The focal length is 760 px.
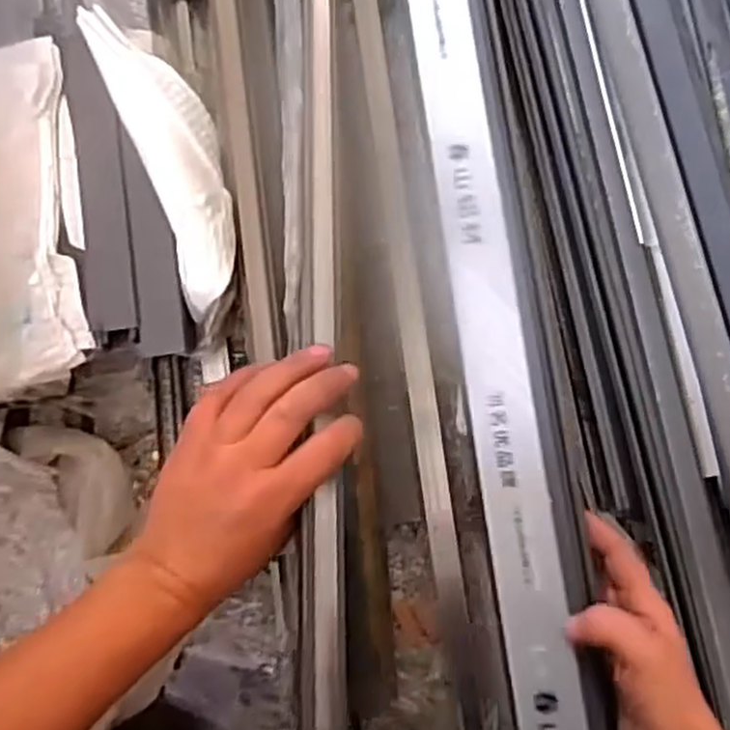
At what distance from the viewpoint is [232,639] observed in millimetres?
526

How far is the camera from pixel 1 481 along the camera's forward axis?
55.0cm

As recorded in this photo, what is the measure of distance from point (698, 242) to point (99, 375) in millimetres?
416

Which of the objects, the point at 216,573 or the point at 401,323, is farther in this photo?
the point at 401,323

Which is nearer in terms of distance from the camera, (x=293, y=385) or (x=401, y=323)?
(x=293, y=385)

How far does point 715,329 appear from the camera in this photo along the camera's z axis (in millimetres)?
486

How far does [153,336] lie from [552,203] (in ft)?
0.938

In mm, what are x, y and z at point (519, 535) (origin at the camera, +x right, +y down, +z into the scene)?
(97, 103, 472)

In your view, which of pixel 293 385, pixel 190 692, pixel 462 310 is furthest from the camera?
pixel 190 692

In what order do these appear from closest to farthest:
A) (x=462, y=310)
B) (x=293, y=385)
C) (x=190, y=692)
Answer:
(x=293, y=385)
(x=462, y=310)
(x=190, y=692)

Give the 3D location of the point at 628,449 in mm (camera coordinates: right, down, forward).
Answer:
(186, 59, 523)

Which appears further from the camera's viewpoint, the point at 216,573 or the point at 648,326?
the point at 648,326

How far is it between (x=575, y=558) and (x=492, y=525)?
5.5 centimetres

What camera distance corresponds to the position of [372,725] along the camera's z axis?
0.557 metres

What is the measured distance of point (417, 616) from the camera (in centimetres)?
57.2

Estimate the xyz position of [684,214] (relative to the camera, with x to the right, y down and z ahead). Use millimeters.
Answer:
(220, -103, 491)

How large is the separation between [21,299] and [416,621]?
1.108 ft

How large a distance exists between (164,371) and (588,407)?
0.996ft

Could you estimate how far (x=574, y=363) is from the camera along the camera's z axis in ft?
1.781

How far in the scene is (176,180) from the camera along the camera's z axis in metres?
0.507

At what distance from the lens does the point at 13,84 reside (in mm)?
500

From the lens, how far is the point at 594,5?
1.693 feet

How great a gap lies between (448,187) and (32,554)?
1.182 ft
